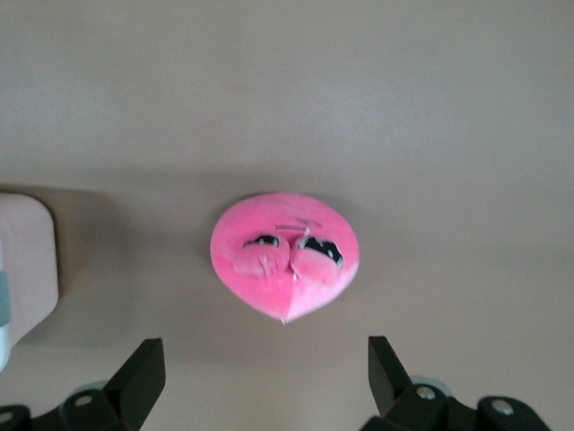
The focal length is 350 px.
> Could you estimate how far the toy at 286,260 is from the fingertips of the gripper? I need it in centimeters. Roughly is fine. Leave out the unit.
17
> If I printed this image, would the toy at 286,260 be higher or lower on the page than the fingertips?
higher
